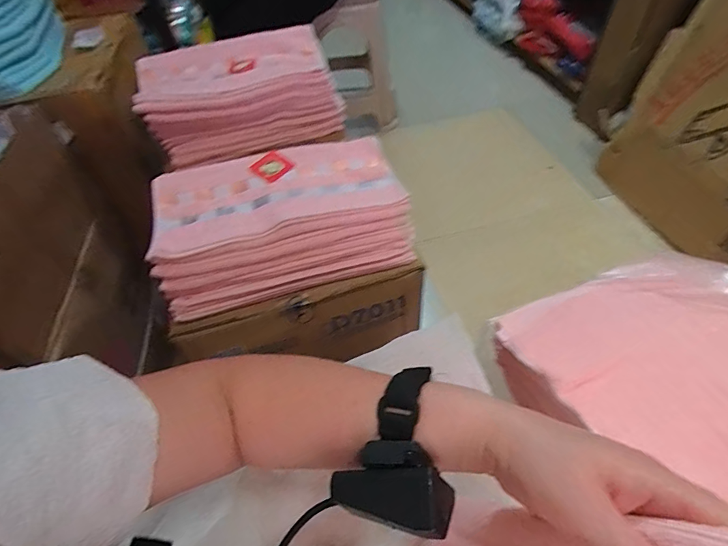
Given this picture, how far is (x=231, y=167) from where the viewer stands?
620 millimetres

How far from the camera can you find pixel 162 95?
0.72 m

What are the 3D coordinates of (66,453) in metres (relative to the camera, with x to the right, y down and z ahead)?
(-0.134, 0.081, 0.188)

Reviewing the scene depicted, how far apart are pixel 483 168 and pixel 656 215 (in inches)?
21.02

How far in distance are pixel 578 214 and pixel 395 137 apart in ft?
2.26

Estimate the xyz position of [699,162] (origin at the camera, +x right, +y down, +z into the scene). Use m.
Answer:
(0.858, -0.283, 1.066)

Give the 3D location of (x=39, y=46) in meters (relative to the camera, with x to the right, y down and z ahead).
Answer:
(-0.618, -0.431, 0.794)

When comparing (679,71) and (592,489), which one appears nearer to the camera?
(592,489)

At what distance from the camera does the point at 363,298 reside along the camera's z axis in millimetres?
603

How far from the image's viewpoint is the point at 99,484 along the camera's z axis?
19.6 centimetres

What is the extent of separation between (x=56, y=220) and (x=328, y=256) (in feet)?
1.65

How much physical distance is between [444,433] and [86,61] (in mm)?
974

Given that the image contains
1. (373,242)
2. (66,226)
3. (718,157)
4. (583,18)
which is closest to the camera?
(373,242)

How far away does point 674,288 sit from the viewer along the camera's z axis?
584mm

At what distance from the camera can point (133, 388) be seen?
235 mm

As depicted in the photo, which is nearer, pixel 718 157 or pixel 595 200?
pixel 718 157

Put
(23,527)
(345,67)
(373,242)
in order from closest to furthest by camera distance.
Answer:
(23,527) → (373,242) → (345,67)

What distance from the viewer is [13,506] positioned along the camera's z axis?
0.17 meters

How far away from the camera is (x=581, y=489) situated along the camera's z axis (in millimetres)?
200

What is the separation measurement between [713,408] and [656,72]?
1.08m

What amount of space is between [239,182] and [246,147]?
0.800 ft

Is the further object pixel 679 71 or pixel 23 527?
pixel 679 71

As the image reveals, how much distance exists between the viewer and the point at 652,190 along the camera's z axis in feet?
3.91
